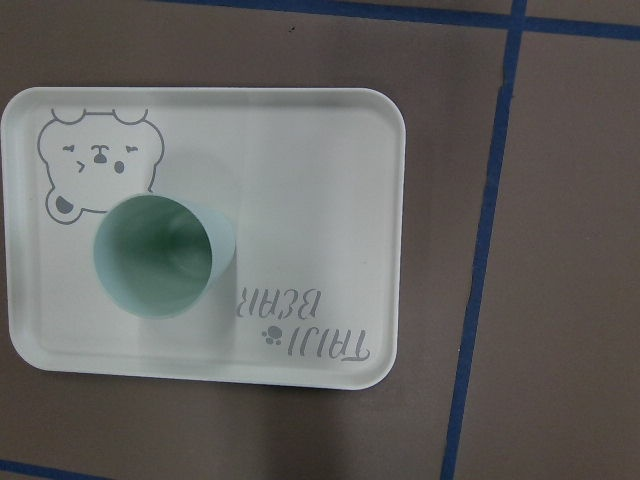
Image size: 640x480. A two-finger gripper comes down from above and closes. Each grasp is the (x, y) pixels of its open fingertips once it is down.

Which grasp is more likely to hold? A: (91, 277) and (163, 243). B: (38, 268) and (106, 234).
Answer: A

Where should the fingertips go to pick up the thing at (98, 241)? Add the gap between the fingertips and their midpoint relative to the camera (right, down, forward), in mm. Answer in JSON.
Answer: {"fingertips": [[144, 189], [184, 316]], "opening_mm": 90, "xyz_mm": [-106, 10, 312]}

